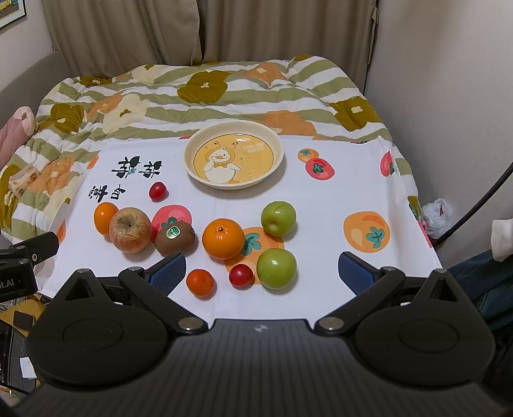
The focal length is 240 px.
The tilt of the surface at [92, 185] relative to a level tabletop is 0 degrees.
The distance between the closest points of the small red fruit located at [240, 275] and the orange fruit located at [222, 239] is 14 mm.
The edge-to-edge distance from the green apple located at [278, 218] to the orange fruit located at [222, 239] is 37 mm.
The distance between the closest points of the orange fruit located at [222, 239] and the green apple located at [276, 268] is 32 mm.
